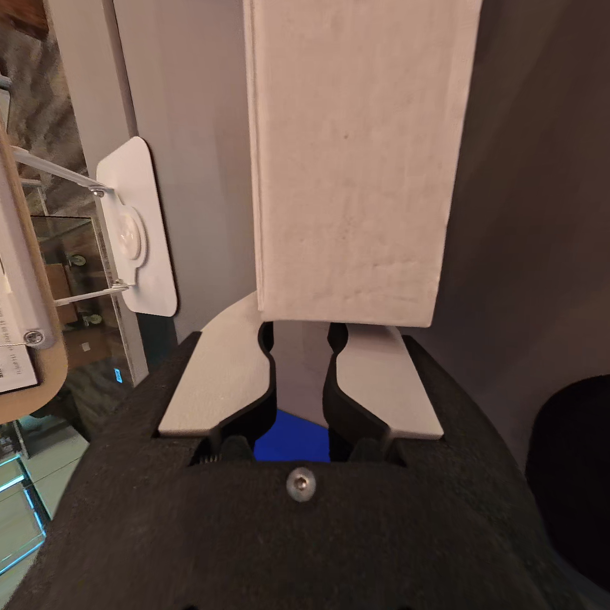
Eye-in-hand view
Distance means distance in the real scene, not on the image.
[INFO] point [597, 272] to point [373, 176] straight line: 137 mm
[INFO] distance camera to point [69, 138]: 2093 mm
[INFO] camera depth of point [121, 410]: 66 mm
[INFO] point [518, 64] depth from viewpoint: 123 mm
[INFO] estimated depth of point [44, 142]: 2419 mm
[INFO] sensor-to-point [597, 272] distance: 123 mm
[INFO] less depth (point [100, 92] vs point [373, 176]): point [373, 176]
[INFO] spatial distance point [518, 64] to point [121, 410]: 215 mm
